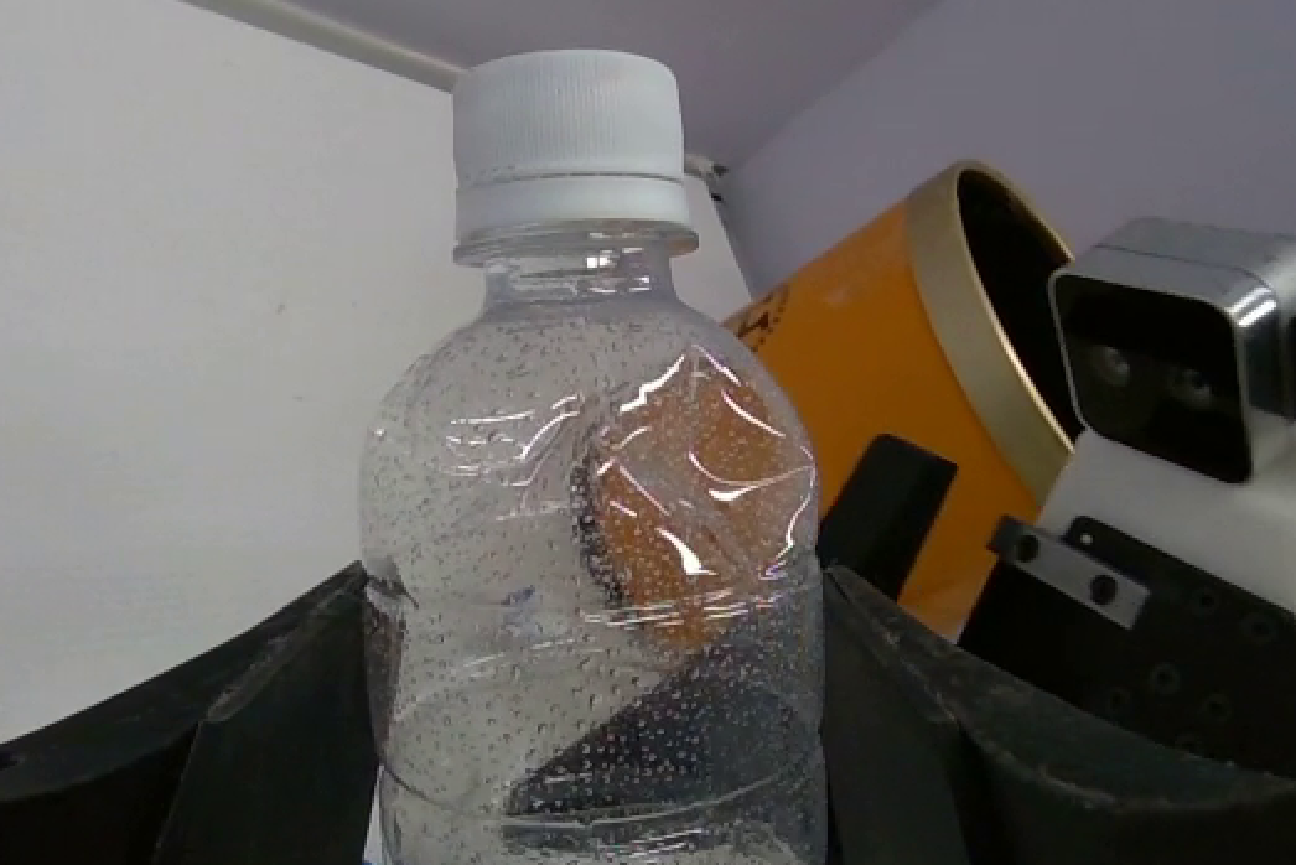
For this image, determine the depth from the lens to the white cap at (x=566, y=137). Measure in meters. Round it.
0.12
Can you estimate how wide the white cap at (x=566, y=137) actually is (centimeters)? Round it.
2
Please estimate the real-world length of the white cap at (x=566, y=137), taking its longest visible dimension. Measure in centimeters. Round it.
3
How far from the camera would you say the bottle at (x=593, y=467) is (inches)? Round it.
4
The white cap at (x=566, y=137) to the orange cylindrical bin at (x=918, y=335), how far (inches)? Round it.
14
